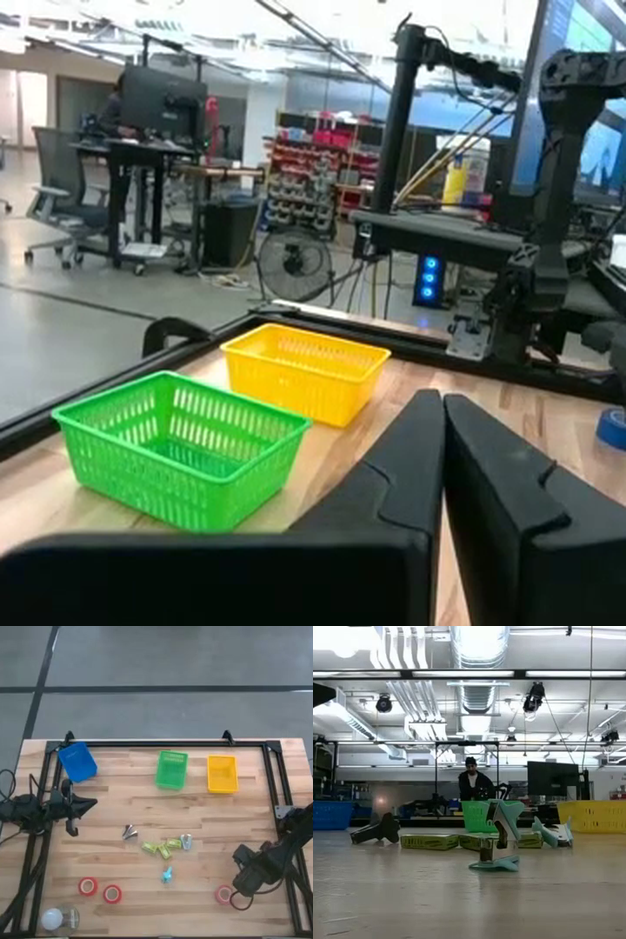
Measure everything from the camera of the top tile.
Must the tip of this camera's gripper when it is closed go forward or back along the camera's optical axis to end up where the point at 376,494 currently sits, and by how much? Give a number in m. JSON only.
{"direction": "back", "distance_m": 0.041}

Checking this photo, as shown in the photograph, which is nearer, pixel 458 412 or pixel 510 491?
pixel 510 491

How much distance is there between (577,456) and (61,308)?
3.306 meters

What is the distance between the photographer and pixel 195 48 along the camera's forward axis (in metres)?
4.759

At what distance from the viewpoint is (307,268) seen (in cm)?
391.7

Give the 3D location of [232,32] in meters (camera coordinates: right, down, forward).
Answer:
(-0.629, -2.243, 4.628)

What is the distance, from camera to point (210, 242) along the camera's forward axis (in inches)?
172.27

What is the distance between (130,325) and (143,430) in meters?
2.816

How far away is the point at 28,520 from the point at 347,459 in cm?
26.7

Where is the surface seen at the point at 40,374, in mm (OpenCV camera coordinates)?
(-1151, 266, 2581)

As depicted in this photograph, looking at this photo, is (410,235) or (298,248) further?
(298,248)

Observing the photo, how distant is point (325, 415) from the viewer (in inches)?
24.84

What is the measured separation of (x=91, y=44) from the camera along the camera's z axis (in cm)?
487.3

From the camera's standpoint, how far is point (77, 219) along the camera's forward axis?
4.331 m

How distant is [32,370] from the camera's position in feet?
8.506

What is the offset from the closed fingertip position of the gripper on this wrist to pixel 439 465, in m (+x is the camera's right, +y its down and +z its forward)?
(-0.009, 0.000, -0.034)

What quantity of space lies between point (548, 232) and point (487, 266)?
0.493m

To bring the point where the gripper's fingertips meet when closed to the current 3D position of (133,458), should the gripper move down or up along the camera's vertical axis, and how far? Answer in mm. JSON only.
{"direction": "down", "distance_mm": 86}

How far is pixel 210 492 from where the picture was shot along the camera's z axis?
400 millimetres

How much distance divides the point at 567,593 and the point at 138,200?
14.399 feet

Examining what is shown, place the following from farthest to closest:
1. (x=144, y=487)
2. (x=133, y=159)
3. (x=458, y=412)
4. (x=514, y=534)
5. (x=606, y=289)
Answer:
(x=133, y=159) > (x=606, y=289) > (x=144, y=487) > (x=458, y=412) > (x=514, y=534)

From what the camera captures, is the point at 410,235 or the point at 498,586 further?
the point at 410,235

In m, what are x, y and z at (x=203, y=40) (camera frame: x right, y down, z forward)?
(-0.860, -2.199, 4.712)

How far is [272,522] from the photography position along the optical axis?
44.8 cm

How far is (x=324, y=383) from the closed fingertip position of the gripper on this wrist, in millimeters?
519

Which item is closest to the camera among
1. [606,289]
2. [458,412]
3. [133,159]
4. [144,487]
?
[458,412]

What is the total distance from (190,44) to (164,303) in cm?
239.2
